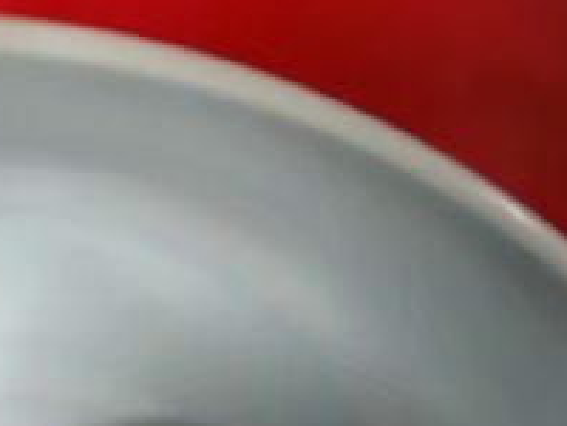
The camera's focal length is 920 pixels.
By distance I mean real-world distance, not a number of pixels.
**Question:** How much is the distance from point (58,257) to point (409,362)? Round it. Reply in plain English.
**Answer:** The direct distance between point (58,257) and point (409,362) works out to 4 centimeters.

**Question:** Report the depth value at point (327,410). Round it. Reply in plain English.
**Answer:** Point (327,410) has a depth from the camera of 10 centimeters.

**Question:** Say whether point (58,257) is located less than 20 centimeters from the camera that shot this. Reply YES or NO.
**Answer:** YES

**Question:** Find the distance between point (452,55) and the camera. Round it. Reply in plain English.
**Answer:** Seen from the camera, point (452,55) lies at a depth of 10 centimeters.

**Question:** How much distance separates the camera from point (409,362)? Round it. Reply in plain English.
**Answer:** The photo places point (409,362) at a depth of 10 centimeters.

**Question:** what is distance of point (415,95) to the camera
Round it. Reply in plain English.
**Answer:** The range from the camera to point (415,95) is 10 centimeters.

